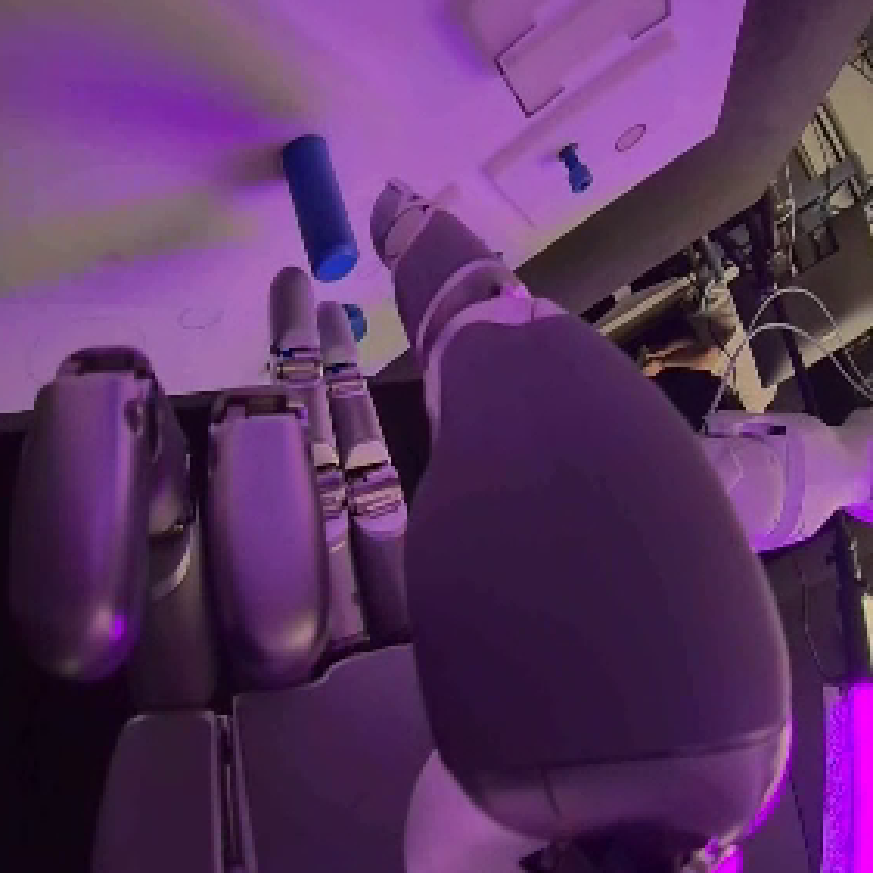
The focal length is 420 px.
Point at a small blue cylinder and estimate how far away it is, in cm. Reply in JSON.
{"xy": [324, 225], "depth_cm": 12.3}
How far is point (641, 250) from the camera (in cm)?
53.2
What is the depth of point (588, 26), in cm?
12.2
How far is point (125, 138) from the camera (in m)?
0.098
